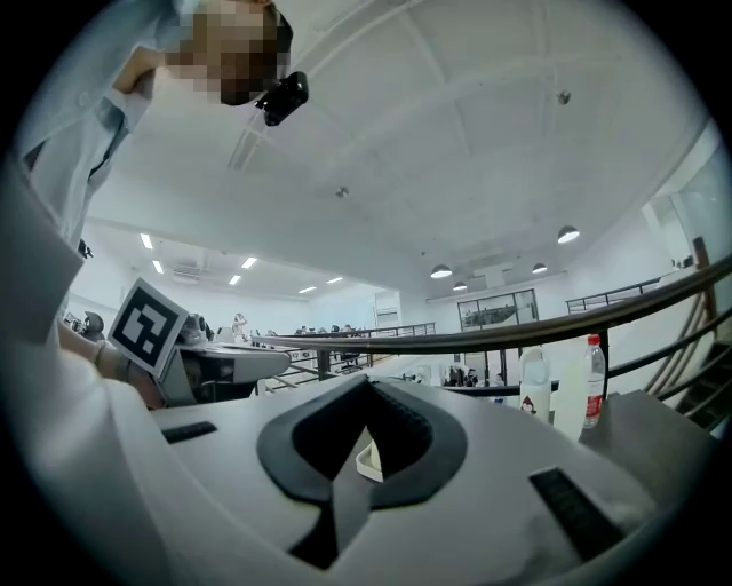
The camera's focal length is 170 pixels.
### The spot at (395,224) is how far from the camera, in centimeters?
409.4

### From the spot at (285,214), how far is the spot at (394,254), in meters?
3.148

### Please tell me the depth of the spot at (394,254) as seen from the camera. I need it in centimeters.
486.9

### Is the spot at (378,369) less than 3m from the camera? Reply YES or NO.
NO.

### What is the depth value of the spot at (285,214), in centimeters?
256.4

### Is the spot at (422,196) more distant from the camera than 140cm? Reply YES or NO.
YES.

